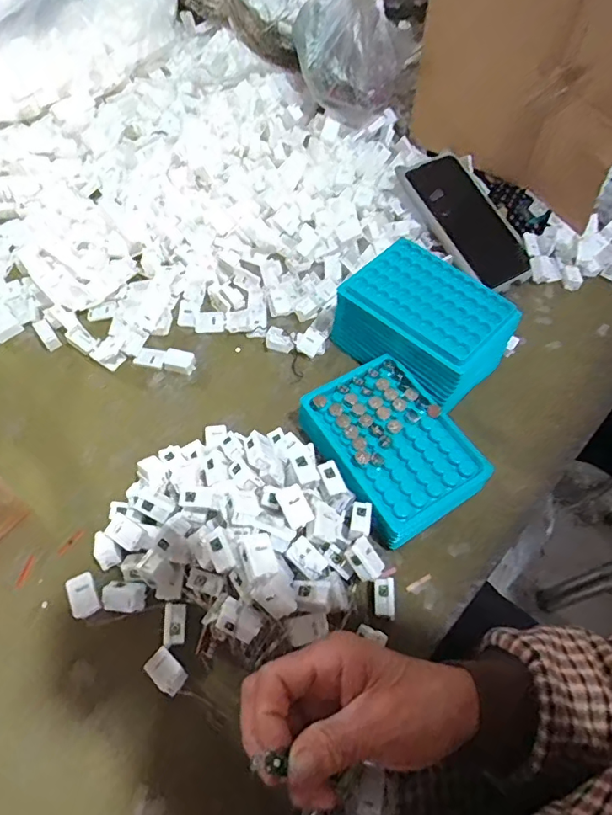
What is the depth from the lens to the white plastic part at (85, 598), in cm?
34.7
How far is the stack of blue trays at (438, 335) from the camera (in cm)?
44.6
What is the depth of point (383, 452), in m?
0.39
